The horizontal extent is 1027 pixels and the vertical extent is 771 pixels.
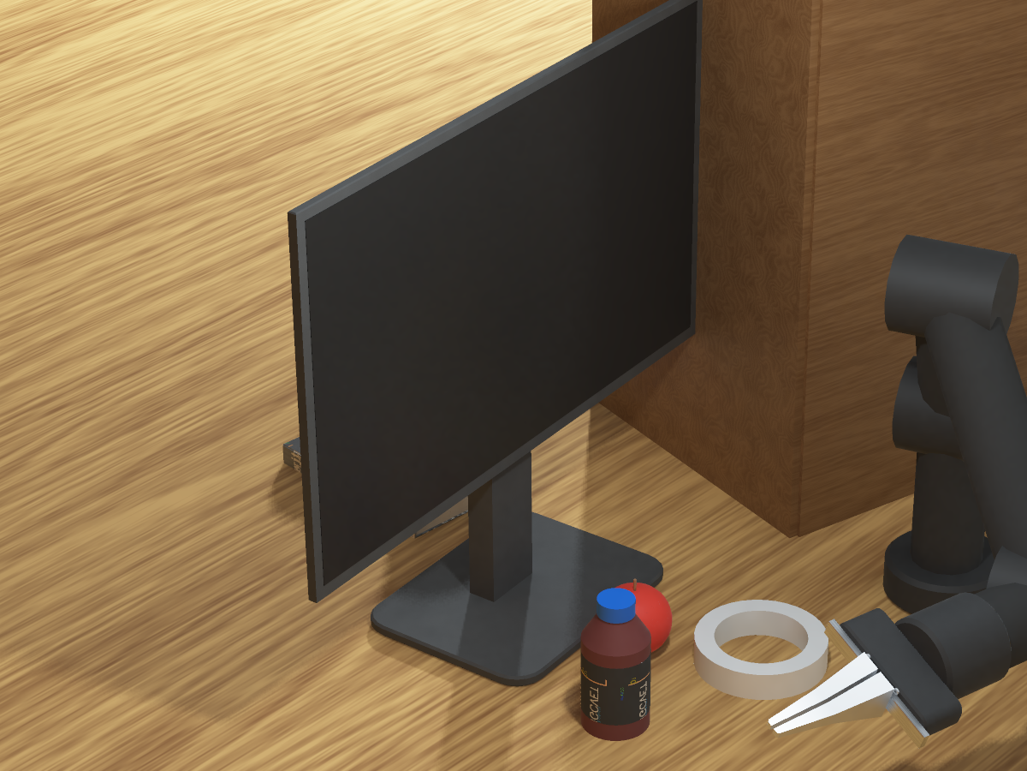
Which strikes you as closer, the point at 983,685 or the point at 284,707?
the point at 983,685

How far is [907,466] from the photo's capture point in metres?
2.532

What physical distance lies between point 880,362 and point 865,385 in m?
0.023

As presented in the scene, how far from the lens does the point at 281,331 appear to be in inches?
111.57

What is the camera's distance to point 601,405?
269.7 cm

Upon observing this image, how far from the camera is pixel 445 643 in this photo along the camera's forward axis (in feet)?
7.660

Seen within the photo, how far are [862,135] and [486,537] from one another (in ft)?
1.480

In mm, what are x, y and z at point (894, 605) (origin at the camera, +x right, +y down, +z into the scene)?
(320, 184, 2395)

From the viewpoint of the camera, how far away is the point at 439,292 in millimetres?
2171

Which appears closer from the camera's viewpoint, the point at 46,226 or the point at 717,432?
the point at 717,432

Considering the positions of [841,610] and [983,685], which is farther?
[841,610]

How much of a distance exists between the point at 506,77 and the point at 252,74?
0.995 ft

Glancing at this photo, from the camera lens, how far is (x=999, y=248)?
8.142 feet

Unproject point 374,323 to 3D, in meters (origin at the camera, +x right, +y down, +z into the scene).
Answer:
(-0.103, -0.046, 2.112)

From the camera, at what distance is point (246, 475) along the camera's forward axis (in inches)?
102.08

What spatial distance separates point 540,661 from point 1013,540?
0.408 metres

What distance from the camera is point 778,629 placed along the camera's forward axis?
235.1cm
